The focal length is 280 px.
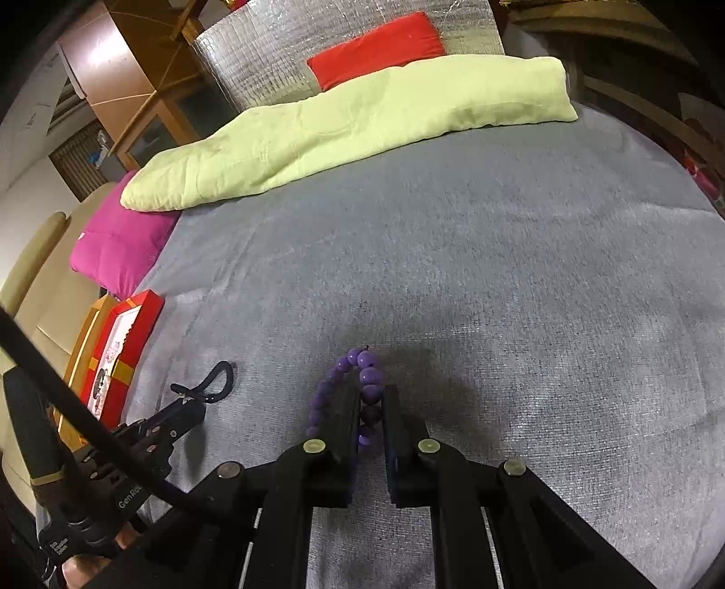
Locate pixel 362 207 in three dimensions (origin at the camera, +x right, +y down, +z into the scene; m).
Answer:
(-0.004, -0.110, 0.258)

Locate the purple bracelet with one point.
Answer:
(368, 360)

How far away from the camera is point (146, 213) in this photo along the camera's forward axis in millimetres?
463

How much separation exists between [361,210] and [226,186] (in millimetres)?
303

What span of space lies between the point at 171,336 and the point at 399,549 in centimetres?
31.7

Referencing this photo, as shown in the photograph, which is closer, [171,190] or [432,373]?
[432,373]

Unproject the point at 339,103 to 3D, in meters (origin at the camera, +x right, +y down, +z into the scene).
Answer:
(-0.042, -0.333, 0.334)

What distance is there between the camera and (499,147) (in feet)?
0.82

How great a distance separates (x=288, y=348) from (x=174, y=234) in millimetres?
527

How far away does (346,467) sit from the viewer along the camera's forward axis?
2.73 inches

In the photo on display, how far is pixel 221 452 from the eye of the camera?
159 mm

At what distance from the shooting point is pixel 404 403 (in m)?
0.14

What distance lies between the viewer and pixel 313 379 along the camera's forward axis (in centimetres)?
16.6

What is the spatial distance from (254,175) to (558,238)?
42.8 cm

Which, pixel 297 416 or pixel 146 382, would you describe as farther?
pixel 146 382

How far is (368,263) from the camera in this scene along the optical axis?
0.680ft

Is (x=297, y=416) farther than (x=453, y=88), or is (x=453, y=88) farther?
(x=453, y=88)

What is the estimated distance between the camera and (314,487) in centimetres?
6.3

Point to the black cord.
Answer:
[222,376]
